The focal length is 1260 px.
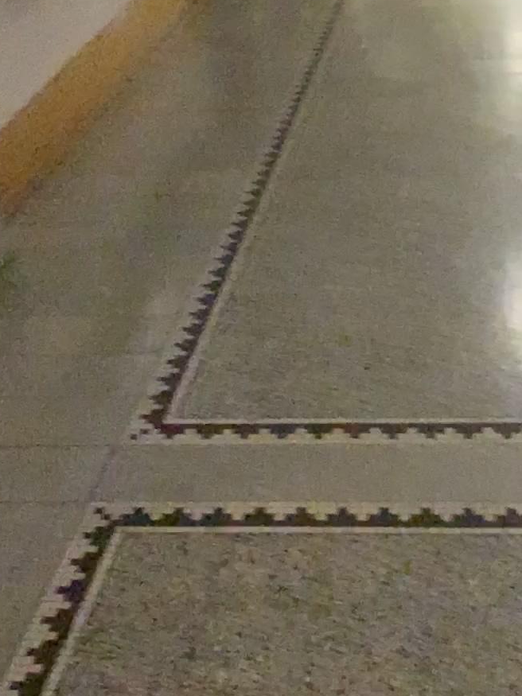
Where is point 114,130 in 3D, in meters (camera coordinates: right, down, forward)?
(-0.51, -0.77, 4.50)

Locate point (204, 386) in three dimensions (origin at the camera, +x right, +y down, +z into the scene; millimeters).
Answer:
(-126, 88, 2914)

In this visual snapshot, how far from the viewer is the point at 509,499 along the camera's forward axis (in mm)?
2413

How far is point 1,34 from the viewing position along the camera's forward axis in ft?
13.9

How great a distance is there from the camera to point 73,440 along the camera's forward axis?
277 cm

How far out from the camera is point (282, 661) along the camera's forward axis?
83.1 inches

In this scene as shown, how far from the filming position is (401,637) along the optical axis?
2128 millimetres

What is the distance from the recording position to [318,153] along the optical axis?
4128mm

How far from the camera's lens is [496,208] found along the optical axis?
3.63 metres

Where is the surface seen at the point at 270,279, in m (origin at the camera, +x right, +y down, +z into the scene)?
(0.03, -0.18, 3.37)

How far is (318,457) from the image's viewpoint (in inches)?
103

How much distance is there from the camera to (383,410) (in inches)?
108
